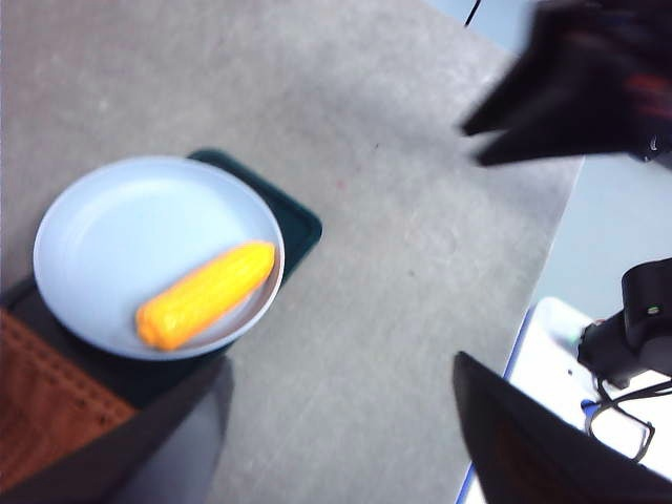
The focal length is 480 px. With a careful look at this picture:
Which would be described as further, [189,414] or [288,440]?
[288,440]

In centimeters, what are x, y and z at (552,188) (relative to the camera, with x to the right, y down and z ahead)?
(28.8, -8.9, 66.2)

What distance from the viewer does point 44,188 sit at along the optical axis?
17.76 inches

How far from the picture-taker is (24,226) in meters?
0.426

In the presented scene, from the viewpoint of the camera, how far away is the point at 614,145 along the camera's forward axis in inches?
7.78

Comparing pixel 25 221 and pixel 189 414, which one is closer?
pixel 189 414

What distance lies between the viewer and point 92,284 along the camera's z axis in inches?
16.00

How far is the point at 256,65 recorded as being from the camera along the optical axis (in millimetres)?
627

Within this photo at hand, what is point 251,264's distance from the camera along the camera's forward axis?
0.424 m

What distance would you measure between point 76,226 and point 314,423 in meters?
0.269

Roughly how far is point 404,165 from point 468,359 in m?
0.509

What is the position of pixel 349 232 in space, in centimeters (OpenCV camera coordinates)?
(0.5, -2.2, 52.2)

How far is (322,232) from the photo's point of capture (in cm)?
51.2

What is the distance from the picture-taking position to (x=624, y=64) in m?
0.191

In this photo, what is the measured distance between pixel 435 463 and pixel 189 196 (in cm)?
33.9

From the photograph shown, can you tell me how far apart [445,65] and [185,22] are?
0.389 m

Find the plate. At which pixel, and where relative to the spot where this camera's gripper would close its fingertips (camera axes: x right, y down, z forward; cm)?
(106, 232), offset (-21.7, -4.8, 31.3)

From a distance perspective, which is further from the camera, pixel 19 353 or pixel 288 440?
pixel 288 440
